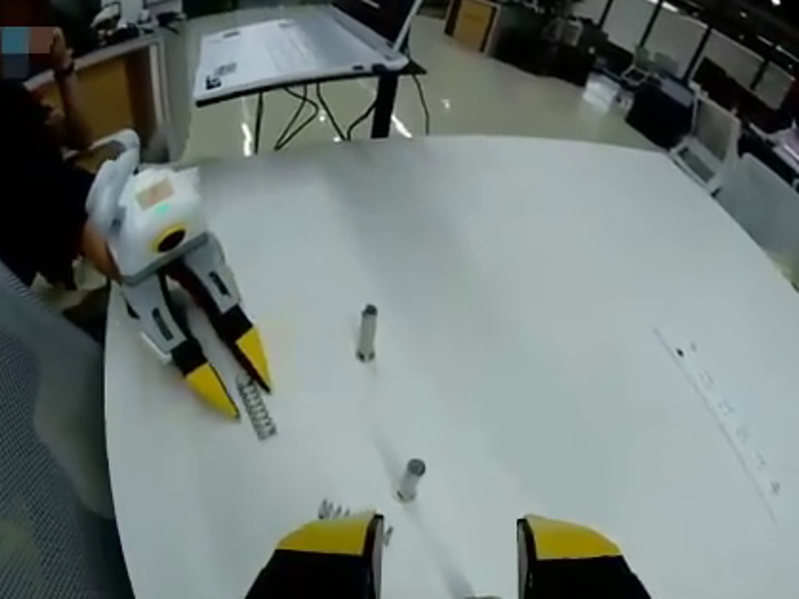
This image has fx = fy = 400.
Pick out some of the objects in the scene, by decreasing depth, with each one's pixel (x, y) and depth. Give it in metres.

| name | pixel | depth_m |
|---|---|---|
| white chair | [706, 153] | 1.873 |
| white paper strip | [683, 351] | 0.435 |
| small metal cylinder | [368, 319] | 0.295 |
| metal spring | [264, 426] | 0.281 |
| small metal cylinder | [407, 491] | 0.259 |

